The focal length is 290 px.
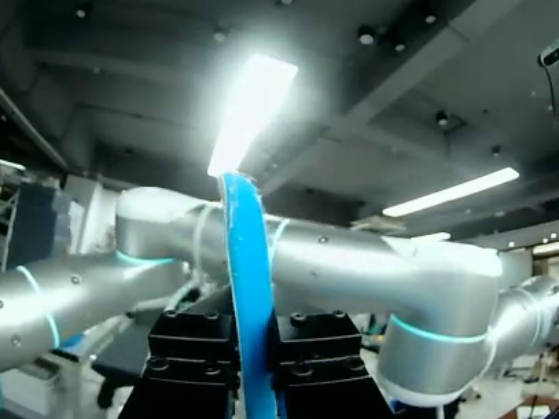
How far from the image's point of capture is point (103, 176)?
397.4cm

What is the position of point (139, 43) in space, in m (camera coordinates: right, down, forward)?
(-1.123, -1.338, 1.873)

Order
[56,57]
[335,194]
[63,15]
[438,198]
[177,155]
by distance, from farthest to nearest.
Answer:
[335,194], [177,155], [438,198], [56,57], [63,15]

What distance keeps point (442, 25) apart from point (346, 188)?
3058 millimetres

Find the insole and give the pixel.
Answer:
(246,301)

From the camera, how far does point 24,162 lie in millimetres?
3377

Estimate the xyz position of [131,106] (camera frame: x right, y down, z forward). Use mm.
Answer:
(-1655, -1138, 2802)

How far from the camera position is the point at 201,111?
2.81m

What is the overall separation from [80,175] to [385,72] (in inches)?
184.86

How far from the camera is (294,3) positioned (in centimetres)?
153.3

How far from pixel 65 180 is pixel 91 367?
4.25 metres

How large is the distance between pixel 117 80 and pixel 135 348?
2.45m

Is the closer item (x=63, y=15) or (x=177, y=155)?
(x=63, y=15)

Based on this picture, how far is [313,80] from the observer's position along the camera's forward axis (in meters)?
2.26

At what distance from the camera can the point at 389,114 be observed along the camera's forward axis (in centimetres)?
257.1

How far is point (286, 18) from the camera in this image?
5.472 feet

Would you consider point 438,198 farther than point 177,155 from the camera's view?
No

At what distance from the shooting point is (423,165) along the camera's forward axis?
10.264ft
